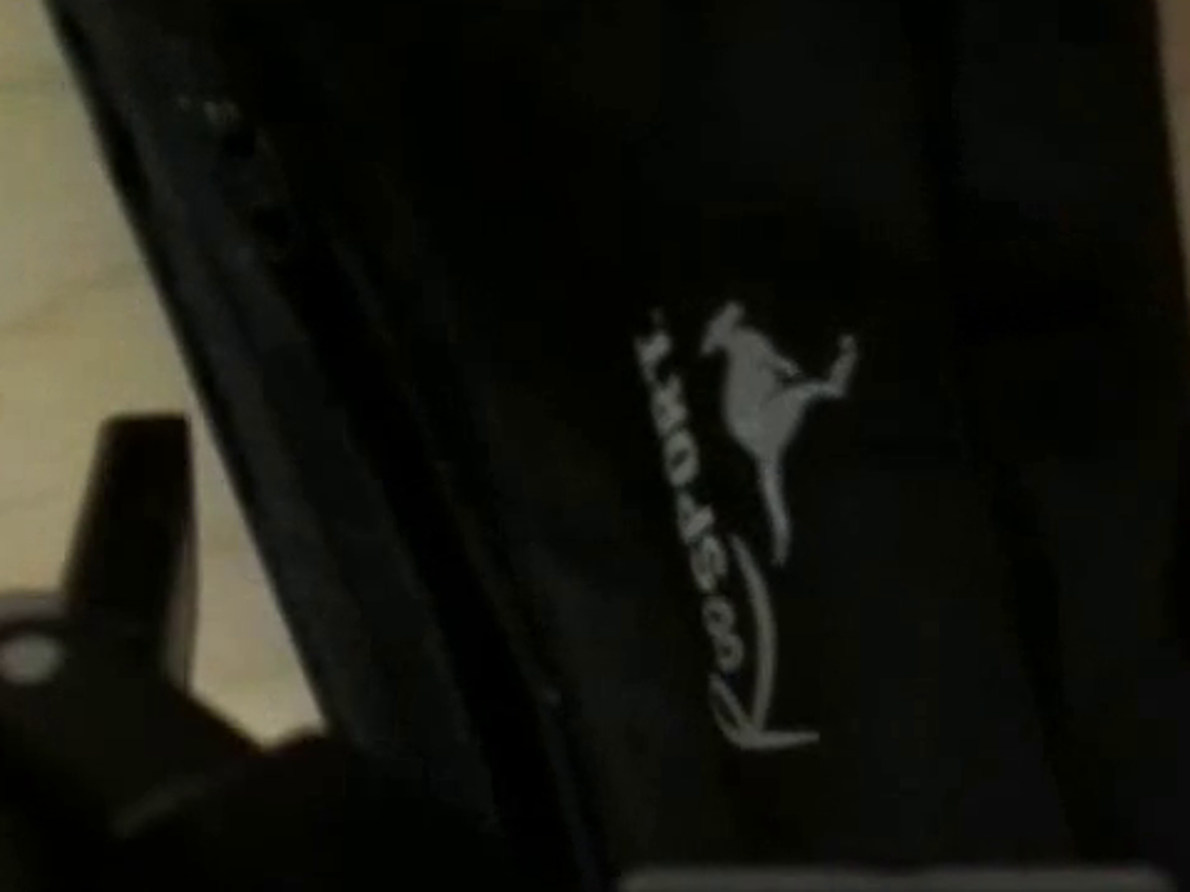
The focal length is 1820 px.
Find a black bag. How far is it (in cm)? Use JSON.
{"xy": [624, 60], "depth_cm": 17.0}
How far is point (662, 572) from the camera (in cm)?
18.2
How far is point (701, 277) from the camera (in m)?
0.179
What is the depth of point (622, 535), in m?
0.179
